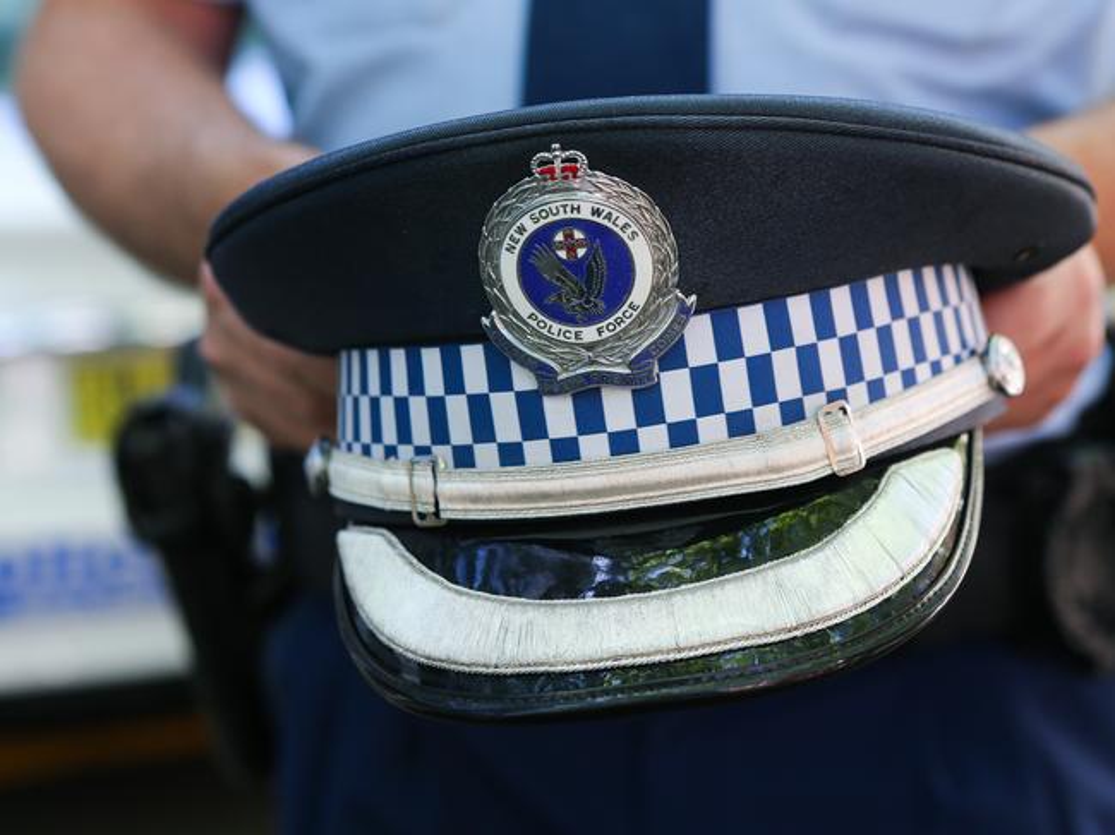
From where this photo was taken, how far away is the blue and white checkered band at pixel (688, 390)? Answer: It's roughly 0.465 metres from the lens.
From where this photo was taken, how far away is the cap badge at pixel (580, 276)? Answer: It's roughly 0.450 metres from the lens.
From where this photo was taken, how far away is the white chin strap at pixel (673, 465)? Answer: It's roughly 0.460 metres from the lens.
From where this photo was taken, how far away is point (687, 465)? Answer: It's roughly 0.460 metres from the lens.
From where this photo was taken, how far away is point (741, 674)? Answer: It's roughly 0.447 metres from the lens.
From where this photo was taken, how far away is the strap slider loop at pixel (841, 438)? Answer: It's roughly 0.464 metres from the lens.
